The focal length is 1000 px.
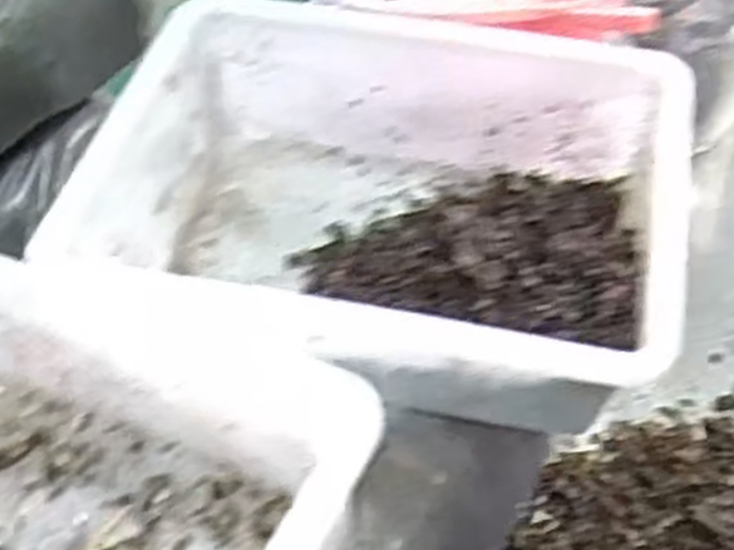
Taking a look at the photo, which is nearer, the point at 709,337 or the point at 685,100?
the point at 685,100

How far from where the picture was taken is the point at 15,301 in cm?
60.4

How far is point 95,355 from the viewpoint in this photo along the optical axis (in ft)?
1.941

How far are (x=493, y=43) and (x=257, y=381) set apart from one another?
1.020ft

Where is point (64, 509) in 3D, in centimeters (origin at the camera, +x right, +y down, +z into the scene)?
(-18.2, 14.1, 60.5)

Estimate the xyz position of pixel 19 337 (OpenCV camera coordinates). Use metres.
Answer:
(-0.215, 0.039, 0.628)

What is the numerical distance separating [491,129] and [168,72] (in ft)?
0.773

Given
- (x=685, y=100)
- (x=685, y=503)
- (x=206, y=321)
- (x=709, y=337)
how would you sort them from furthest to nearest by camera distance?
(x=709, y=337)
(x=685, y=503)
(x=685, y=100)
(x=206, y=321)

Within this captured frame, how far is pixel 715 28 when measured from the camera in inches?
36.18

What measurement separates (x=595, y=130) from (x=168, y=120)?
30.0 cm

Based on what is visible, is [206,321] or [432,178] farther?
[432,178]

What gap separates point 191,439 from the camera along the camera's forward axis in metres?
0.609

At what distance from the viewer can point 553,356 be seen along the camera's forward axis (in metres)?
0.540

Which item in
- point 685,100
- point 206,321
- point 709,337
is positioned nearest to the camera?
point 206,321

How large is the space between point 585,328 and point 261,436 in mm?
197

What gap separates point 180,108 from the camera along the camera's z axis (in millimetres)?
711

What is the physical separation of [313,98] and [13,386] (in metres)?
0.300

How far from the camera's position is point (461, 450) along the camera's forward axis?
0.636 meters

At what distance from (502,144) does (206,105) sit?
22.5cm

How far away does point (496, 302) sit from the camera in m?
0.635

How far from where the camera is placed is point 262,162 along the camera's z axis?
30.53 inches

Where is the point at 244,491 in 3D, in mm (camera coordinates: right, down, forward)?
(-73, 128, 590)

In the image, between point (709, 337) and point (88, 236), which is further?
point (709, 337)
